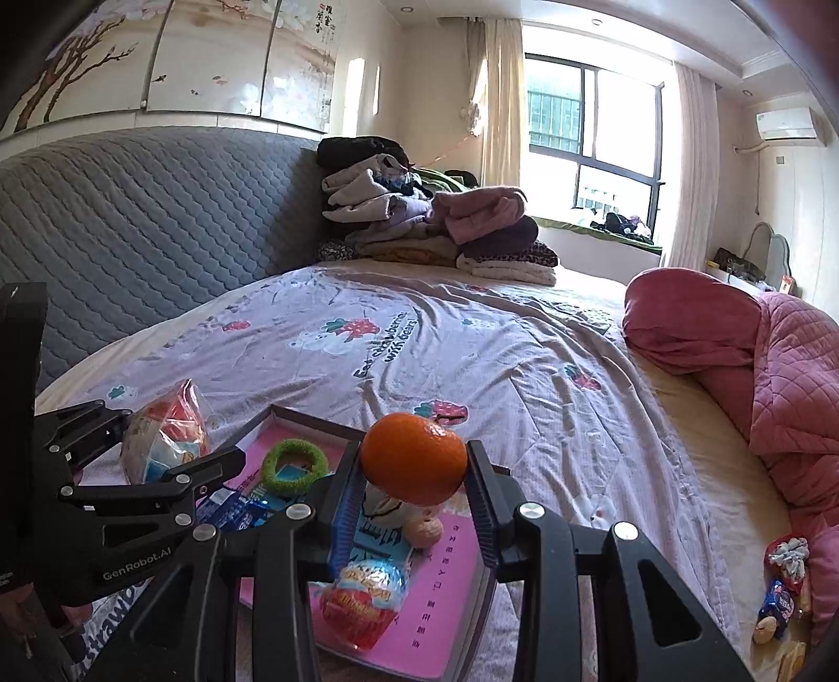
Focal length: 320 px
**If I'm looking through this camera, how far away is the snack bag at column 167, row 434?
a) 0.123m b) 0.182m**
a

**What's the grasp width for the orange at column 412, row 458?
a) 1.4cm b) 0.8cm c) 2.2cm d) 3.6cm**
d

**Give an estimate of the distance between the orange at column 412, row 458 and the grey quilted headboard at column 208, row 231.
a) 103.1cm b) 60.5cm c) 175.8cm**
a

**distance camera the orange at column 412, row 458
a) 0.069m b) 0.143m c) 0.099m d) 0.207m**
c

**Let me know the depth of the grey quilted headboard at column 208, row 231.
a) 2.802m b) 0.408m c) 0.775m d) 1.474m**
c

